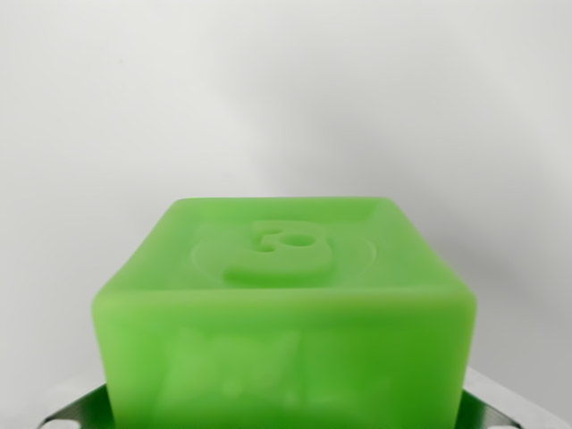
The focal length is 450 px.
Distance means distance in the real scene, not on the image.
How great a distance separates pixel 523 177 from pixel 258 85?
13.7cm

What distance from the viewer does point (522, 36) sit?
0.677ft

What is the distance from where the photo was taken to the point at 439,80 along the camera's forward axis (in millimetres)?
211

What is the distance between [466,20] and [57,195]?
0.210 metres

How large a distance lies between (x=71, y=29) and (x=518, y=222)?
0.762ft

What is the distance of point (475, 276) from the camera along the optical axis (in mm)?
240

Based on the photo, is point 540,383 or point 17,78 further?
point 540,383

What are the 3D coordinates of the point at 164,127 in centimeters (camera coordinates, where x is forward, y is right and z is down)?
(21.6, -6.1, -4.2)

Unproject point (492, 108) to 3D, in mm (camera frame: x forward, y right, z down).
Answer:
(215, 94, -51)

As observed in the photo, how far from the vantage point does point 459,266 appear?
0.779ft

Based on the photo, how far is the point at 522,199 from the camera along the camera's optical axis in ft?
0.748

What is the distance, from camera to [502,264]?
0.781 ft

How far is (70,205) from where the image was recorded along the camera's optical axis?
22.6 centimetres

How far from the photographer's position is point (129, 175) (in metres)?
0.222

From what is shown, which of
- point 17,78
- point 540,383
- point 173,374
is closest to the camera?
point 173,374

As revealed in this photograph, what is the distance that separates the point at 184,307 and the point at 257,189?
157mm

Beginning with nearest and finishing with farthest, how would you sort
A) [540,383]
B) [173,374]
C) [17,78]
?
[173,374] < [17,78] < [540,383]

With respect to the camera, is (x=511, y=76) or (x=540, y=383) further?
(x=540, y=383)

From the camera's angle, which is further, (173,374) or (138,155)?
(138,155)

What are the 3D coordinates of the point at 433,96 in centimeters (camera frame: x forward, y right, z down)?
(21.3, 6.6, -5.6)

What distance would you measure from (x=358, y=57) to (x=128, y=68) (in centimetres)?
10.6

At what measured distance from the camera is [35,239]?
0.231m

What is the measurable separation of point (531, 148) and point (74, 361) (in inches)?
10.36
